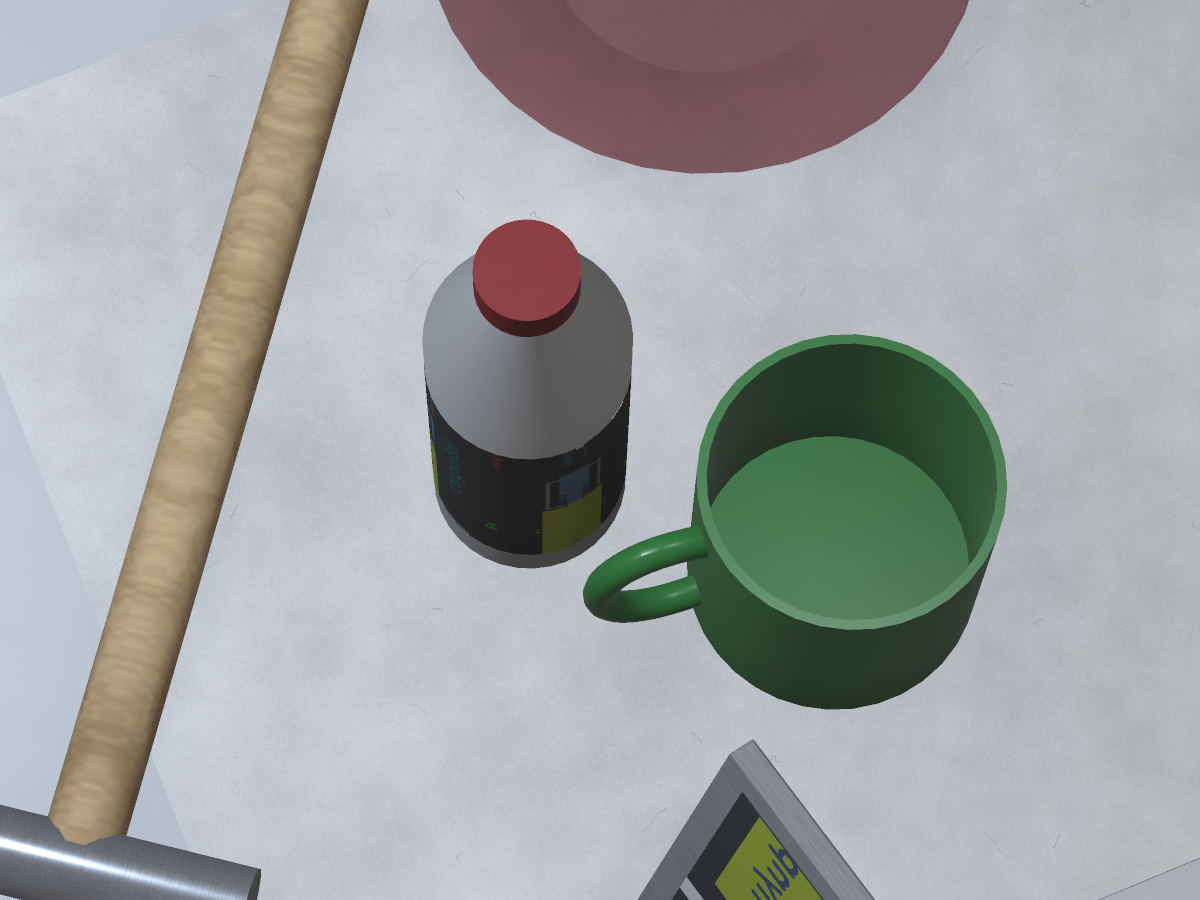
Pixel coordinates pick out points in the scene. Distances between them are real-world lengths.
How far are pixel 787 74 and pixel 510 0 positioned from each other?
0.094 metres

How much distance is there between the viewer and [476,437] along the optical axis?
1211 mm

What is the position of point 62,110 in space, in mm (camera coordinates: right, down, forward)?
(-176, -111, 1369)

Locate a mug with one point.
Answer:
[830, 524]

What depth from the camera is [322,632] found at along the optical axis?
1.315m

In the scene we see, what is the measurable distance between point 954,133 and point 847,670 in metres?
0.204

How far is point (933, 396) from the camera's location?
1.267 m

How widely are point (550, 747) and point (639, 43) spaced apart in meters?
0.238

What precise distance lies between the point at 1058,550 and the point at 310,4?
29.8 centimetres

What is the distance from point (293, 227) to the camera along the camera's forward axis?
1336 millimetres

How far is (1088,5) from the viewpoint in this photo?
54.54 inches

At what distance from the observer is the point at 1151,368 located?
1.345m

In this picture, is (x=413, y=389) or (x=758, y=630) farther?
(x=413, y=389)

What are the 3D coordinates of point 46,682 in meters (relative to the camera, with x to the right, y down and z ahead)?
(-0.173, 0.073, 1.310)

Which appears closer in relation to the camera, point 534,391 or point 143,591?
point 534,391

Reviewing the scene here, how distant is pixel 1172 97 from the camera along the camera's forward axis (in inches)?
54.15

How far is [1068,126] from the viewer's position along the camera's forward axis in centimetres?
137.2
